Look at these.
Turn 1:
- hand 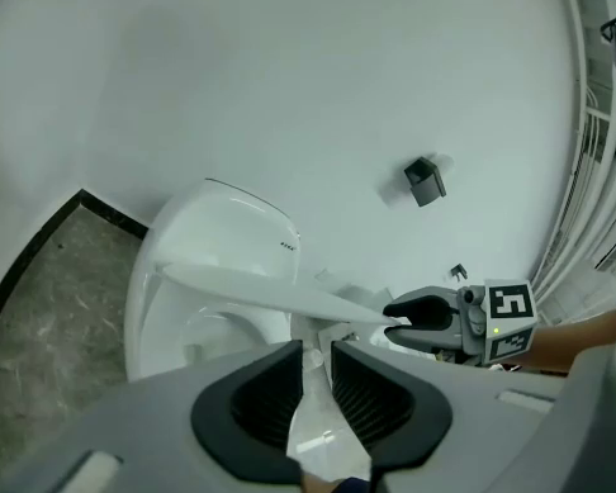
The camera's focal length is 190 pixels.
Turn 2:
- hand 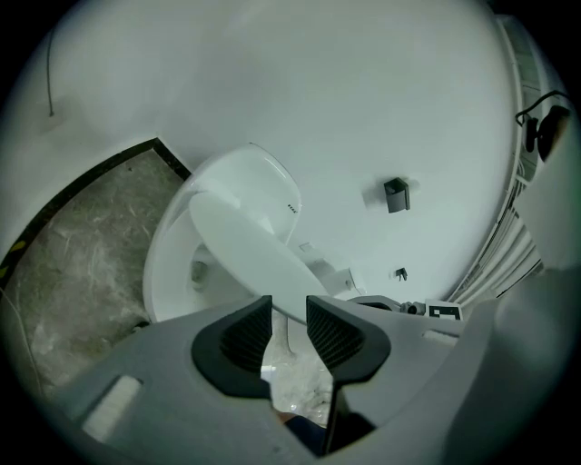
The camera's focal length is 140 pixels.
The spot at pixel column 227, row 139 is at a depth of 595 millimeters.
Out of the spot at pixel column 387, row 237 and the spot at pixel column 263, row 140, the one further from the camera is the spot at pixel column 387, row 237.
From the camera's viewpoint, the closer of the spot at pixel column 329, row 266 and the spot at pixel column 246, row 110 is the spot at pixel column 246, row 110.
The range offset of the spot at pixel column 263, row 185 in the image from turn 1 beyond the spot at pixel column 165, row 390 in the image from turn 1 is 658 millimeters.
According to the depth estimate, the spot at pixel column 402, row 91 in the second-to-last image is 524 millimeters from the camera.
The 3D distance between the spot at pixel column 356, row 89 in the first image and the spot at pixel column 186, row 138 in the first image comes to 587 millimeters.
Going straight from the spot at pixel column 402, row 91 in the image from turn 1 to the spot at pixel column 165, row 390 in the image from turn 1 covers 858 millimeters.
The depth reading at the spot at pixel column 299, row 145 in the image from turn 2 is 612 millimeters.
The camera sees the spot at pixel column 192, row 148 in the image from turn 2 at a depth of 615 millimeters.
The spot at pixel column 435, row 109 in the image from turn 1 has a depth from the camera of 566 millimeters.
